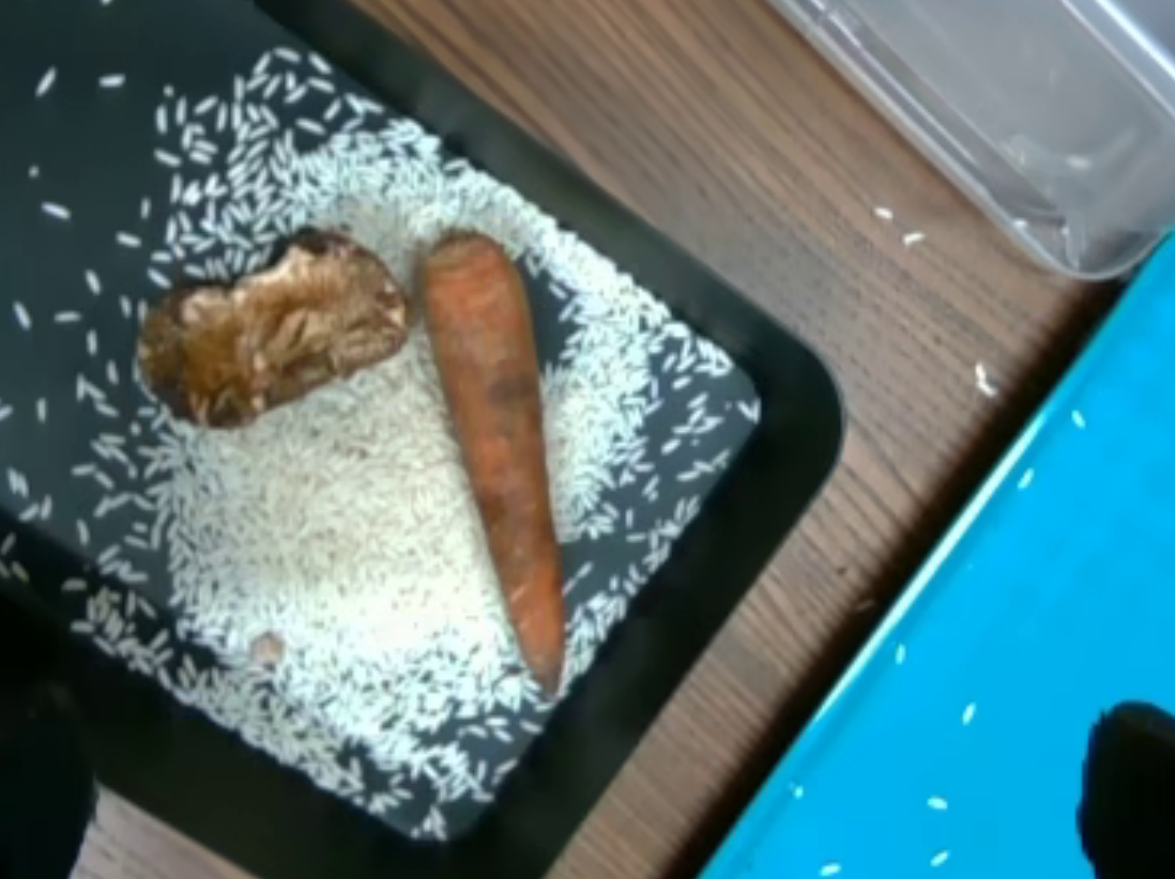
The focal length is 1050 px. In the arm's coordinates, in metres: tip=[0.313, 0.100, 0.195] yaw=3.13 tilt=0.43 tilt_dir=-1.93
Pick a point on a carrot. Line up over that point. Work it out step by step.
Carrot: pixel (476, 303)
Spot straight below the gripper: (477, 469)
Offset right in the image ≈ -0.001 m
Offset up in the image ≈ 0.042 m
Image right, in the arm's axes = (cos(yaw), sin(yaw)) = (cos(3.13), sin(3.13)) = (-1.000, 0.012)
Image up, in the arm's axes = (-sin(yaw), cos(yaw)) = (-0.012, -1.000)
Move = offset right × image right + offset up × image up = -0.001 × (-1.000, 0.012) + 0.042 × (-0.012, -1.000) = (0.000, -0.042) m
New position = tip + move = (0.313, 0.100) + (0.000, -0.042) = (0.313, 0.058) m
Distance to move = √(0.000² + (-0.042)²) = 0.042 m
Lined up before the move (within 0.02 m)? 0.042 ≥ 0.02, so no
